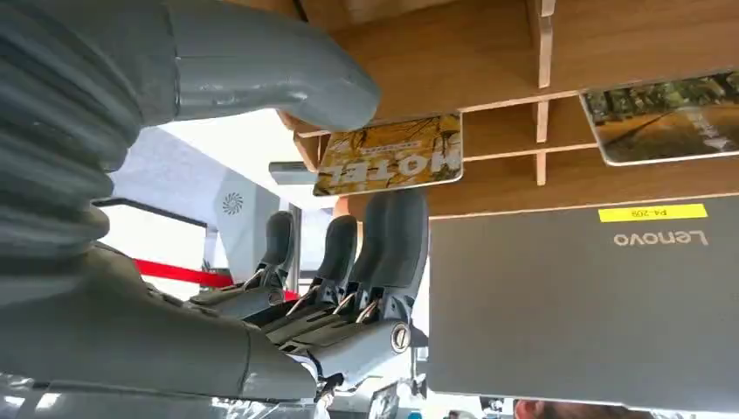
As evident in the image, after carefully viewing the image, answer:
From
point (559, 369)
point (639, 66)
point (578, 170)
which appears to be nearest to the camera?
point (639, 66)

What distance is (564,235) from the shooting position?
314 millimetres

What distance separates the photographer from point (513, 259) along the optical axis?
1.038 feet

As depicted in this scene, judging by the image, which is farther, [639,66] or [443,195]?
[443,195]

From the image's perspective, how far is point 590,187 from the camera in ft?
0.540

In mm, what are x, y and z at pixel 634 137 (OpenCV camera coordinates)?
(78, -21, 110)

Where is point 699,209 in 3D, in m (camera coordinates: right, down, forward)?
(0.257, 0.000, 0.292)

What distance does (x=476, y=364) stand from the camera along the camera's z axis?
283mm

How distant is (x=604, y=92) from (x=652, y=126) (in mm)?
22

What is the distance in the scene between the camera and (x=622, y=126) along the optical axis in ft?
0.376

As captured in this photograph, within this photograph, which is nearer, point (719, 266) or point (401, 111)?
point (401, 111)

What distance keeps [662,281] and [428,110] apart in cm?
25.1

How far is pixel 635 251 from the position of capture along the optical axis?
290mm

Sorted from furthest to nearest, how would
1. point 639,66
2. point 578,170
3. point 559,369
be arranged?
1. point 559,369
2. point 578,170
3. point 639,66

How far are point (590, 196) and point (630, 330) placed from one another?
163 mm

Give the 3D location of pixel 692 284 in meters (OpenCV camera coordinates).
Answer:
(0.231, 0.054, 0.268)

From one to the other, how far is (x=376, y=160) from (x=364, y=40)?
67 mm

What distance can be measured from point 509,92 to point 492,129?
1.02 inches

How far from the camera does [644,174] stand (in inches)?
6.28

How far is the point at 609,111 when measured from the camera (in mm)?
120

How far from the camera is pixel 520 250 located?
1.044ft

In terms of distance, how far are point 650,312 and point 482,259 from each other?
0.402 ft

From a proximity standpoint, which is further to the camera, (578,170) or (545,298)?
(545,298)
